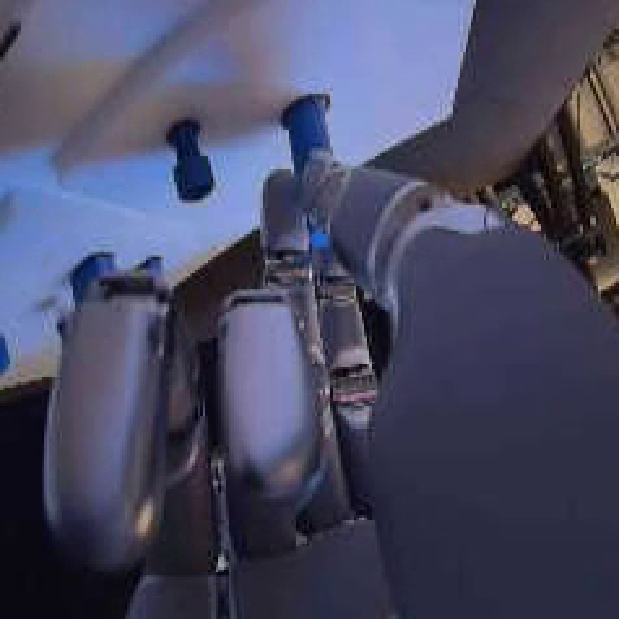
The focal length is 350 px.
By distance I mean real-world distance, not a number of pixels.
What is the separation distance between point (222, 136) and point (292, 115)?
0.028 metres

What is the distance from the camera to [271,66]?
4.29 inches

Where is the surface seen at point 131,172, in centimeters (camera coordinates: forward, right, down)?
(12.5, -6.9, -4.0)

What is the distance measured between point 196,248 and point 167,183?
8.4cm

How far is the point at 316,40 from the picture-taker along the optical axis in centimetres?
10.6

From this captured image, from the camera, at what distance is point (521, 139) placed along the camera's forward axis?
1.168 ft

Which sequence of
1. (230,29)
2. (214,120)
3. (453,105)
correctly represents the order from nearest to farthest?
1. (230,29)
2. (214,120)
3. (453,105)

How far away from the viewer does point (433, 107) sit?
0.652 ft

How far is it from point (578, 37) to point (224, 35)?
0.235m

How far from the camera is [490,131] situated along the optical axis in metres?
0.291

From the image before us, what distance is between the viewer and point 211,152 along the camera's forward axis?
0.139 m

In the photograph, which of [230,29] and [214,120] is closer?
[230,29]

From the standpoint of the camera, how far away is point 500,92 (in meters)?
0.218

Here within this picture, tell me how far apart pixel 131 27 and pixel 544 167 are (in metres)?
0.584

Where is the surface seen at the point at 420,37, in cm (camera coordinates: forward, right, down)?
(12.8, 4.2, -9.4)

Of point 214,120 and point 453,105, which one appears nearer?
point 214,120

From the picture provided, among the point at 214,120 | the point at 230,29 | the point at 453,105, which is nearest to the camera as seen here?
the point at 230,29

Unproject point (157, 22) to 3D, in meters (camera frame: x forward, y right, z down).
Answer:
(0.081, -0.044, -0.060)

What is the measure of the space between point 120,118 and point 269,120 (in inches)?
2.36

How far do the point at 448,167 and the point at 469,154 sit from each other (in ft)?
0.084

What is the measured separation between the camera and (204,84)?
0.102 m

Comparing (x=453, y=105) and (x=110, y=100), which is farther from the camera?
(x=453, y=105)

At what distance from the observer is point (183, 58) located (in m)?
0.089
